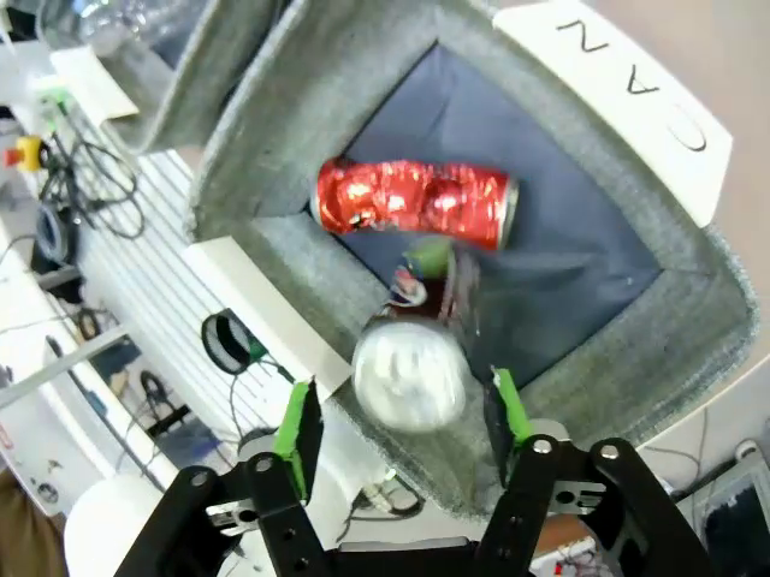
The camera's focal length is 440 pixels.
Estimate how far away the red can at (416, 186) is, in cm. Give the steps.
Actual size: about 4.1 cm
Endpoints: (412, 230), (419, 163)
Size in the image = sqrt((419 - 412)^2 + (230 - 163)^2) = 67 px
Depth = focal length * actual size / size in the image = 440 * 4.1 / 67 = 26.9 cm
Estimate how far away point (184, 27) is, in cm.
31.0
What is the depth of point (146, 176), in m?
0.599
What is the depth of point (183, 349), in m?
0.705
